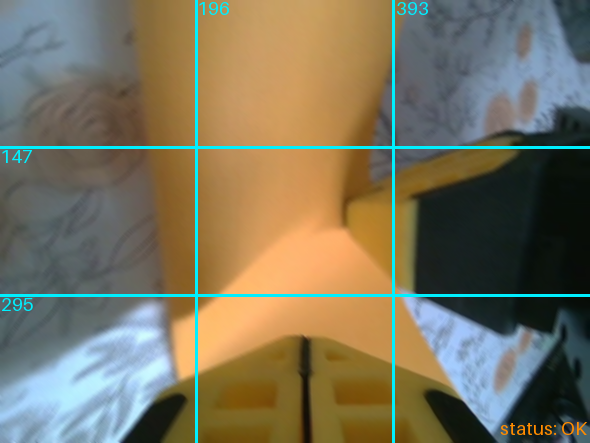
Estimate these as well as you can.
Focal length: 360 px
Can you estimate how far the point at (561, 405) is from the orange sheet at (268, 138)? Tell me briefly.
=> Best guess: 41.3cm.
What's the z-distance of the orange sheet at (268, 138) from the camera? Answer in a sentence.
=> The orange sheet at (268, 138) sits about 11.8cm away.
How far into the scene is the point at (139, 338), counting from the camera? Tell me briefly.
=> 10.7cm or so.
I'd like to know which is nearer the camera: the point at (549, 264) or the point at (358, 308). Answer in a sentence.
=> The nearer one is the point at (549, 264).
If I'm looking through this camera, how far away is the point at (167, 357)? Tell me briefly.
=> 11.3cm from the camera.
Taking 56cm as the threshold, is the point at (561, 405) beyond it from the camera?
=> No.
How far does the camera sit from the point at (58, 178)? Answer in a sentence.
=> It's roughly 8.8cm from the lens.
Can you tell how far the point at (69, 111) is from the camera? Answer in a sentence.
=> It's 8.7cm away.
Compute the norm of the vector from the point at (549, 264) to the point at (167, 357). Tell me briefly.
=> roughly 12.1cm
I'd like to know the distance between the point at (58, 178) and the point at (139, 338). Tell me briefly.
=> Looks like 5.1cm.
